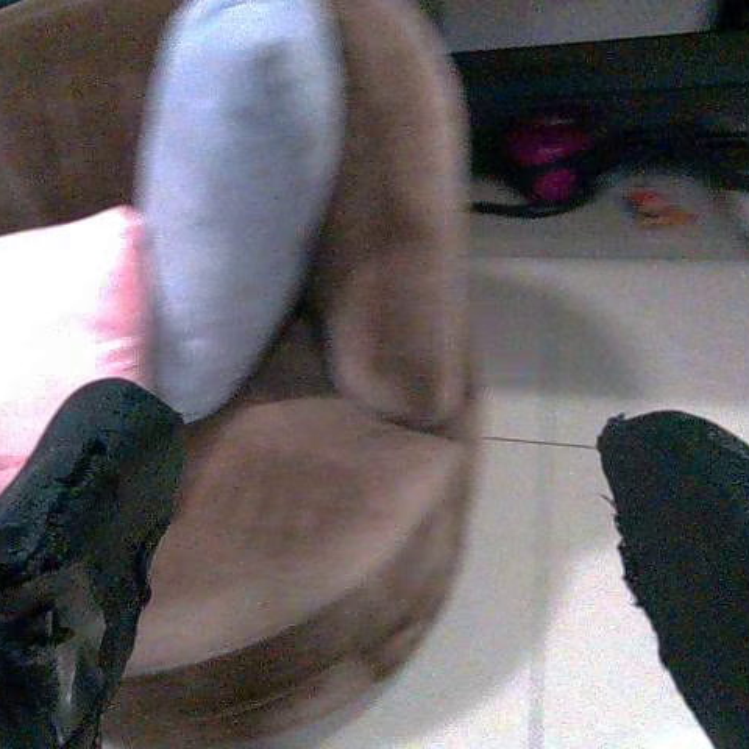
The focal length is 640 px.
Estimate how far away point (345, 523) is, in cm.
53.8
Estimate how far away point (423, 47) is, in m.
0.567
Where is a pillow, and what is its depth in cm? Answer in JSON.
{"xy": [245, 100], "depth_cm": 42.9}
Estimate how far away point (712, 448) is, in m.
0.080
